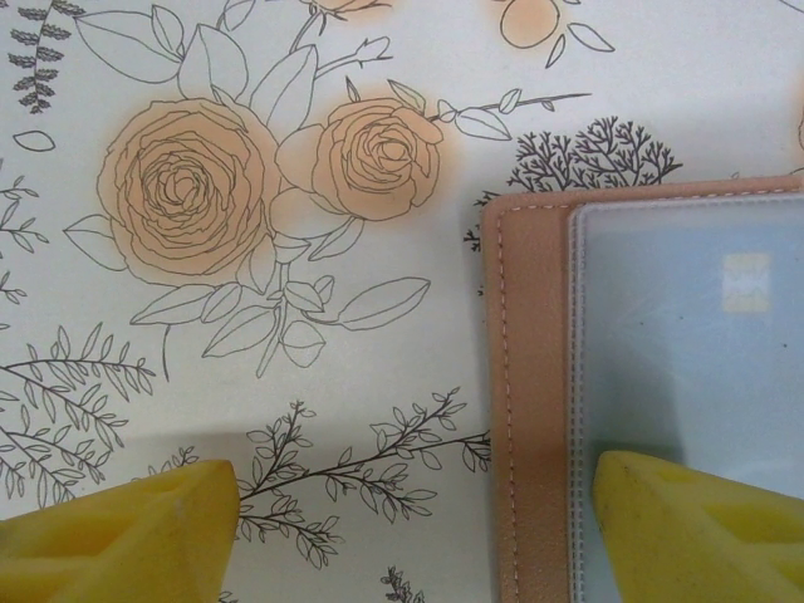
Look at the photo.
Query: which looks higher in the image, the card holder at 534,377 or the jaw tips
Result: the card holder at 534,377
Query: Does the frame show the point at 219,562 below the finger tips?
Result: yes
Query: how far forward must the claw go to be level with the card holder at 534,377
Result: 0.4 inches
